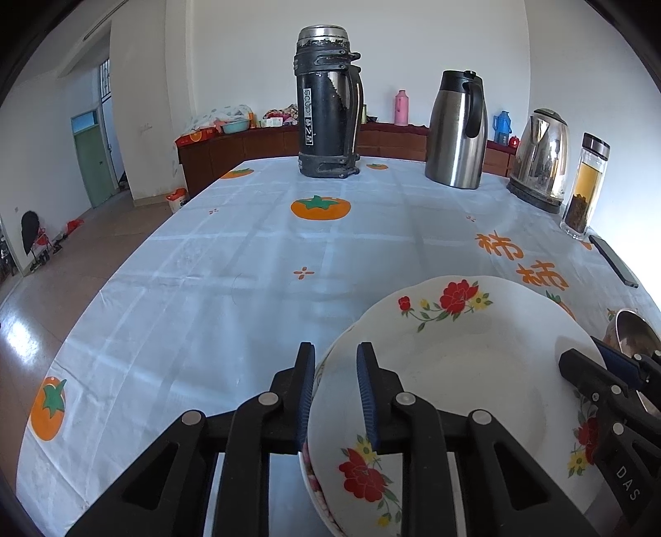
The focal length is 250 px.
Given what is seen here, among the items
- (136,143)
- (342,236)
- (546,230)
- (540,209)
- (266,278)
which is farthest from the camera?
(136,143)

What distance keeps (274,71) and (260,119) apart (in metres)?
0.55

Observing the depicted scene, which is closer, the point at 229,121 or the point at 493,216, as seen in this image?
the point at 493,216

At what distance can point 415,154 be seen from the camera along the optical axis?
186.3cm

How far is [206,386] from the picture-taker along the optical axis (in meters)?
0.15

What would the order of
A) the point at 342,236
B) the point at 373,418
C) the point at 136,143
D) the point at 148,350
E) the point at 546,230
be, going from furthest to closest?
1. the point at 136,143
2. the point at 546,230
3. the point at 342,236
4. the point at 148,350
5. the point at 373,418

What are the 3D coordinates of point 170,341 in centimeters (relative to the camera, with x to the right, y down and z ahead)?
(-13.9, 4.9, 18.1)

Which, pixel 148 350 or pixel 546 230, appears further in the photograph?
pixel 546 230

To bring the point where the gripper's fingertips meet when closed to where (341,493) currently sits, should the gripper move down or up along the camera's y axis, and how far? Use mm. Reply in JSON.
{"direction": "down", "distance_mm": 46}

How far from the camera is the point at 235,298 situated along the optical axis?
0.725 ft

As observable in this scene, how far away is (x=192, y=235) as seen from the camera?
0.32m

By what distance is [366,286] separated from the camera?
0.23 meters

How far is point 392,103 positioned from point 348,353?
253.4 centimetres

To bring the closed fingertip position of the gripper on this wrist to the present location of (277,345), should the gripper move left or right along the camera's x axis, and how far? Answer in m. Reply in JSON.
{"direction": "left", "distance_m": 0.042}

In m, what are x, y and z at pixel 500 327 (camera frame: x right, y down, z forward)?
(0.113, 0.029, 0.144)

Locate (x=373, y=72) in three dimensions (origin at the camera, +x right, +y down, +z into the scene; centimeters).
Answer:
(37.0, -195.1, 171.7)

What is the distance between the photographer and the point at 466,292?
0.500 feet

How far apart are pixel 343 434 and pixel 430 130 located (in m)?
0.56

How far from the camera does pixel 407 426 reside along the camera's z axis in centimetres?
6.5

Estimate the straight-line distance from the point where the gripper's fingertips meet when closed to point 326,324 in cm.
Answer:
6.7

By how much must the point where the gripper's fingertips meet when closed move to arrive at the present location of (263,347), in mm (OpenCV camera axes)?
(-52, 12, 50)

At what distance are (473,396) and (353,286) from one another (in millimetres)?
138

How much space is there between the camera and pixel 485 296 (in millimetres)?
149

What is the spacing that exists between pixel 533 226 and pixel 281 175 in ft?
1.69

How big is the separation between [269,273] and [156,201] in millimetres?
3656

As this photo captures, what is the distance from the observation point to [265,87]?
1912 mm

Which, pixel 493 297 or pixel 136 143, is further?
pixel 136 143
